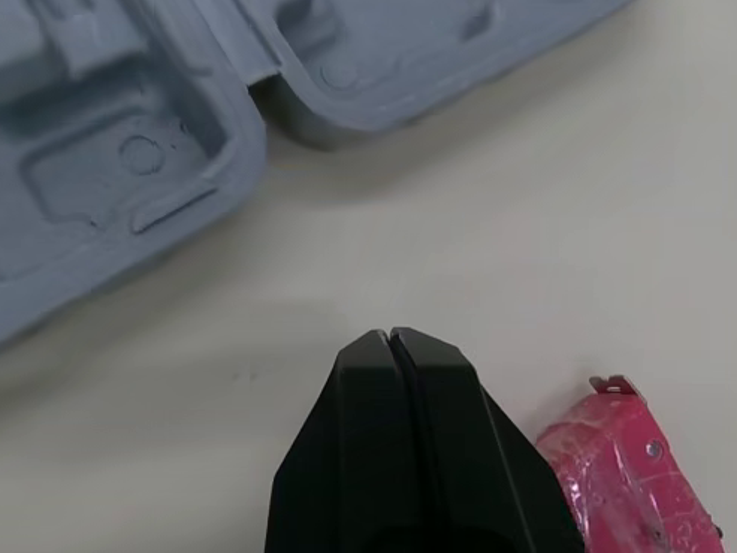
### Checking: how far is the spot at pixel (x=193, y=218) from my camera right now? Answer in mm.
102 millimeters

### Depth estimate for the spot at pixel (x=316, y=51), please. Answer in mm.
128 millimeters

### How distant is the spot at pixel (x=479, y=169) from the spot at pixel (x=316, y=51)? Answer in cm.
4.6 centimeters

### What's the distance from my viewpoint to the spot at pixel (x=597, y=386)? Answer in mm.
139 millimeters

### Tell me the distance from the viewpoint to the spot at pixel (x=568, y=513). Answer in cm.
6.3 centimeters

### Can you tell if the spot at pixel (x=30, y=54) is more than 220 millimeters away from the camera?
Nope

